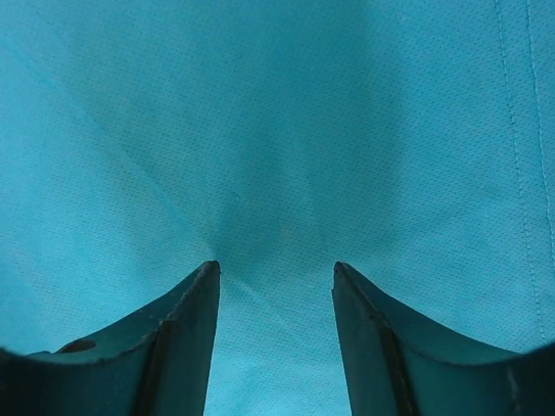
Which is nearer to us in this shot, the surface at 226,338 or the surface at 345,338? surface at 345,338
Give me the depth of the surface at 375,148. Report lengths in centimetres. 14.4
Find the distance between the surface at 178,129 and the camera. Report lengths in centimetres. 14.1
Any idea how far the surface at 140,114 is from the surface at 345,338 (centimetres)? 10.1
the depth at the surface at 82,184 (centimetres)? 14.6
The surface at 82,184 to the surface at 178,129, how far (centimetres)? 4.1
